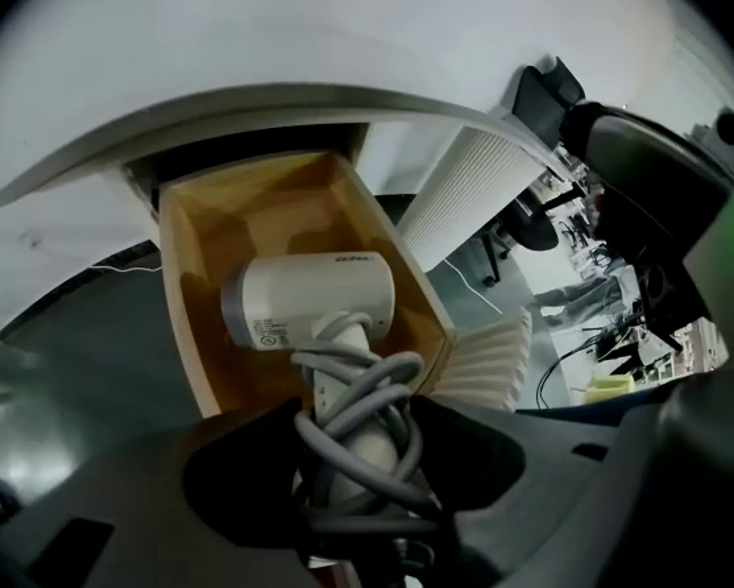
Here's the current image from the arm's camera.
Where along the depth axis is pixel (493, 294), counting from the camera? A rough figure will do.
Around 1177mm
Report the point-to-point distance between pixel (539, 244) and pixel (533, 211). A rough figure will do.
Around 240mm
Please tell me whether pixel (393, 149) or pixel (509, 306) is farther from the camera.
Pixel (509, 306)
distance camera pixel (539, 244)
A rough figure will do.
Around 801mm
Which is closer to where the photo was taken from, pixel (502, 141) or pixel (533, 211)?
Pixel (502, 141)
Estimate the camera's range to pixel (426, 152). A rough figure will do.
Around 805mm
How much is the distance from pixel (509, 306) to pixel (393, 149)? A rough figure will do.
Around 1186mm
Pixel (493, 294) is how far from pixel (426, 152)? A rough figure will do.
Around 936mm
